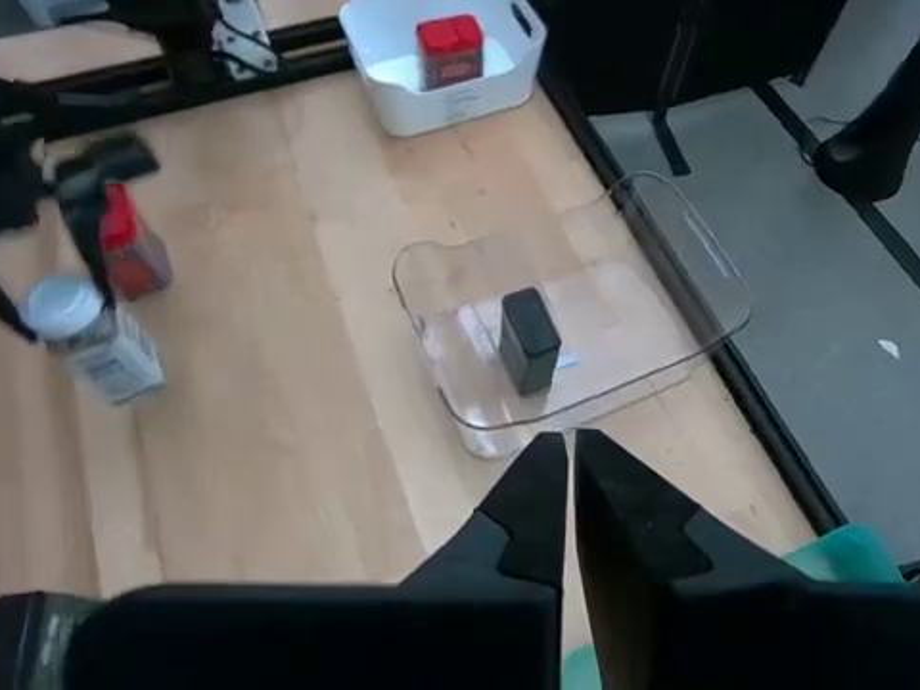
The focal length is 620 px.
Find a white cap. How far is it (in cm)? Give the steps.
Location: (64, 305)
Endpoints: (36, 331), (86, 281)
Span in the image = √((86 − 36)² + (331 − 281)²) = 71 px
True span ≈ 4.1 cm
Depth = focal length × true span ÷ span in the image = 620 × 4.1 ÷ 71 = 35.8 cm
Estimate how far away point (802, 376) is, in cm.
151.9
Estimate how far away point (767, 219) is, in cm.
174.1
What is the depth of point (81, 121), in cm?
65.9
